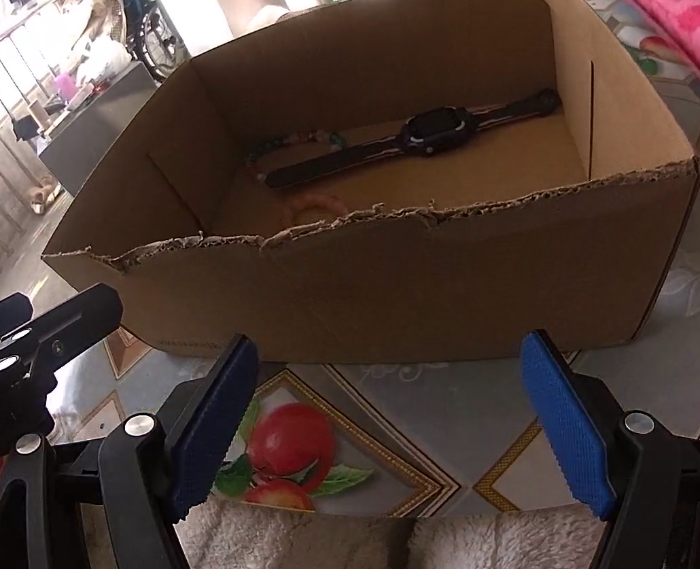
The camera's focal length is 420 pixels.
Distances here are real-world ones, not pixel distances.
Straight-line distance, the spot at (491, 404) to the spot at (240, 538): 6.4 inches.
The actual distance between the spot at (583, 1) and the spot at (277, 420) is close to 10.8 inches.
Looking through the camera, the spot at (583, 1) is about 5.8 inches away.
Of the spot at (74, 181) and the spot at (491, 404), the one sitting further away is the spot at (74, 181).
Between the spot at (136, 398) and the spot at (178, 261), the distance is 6.6 inches.
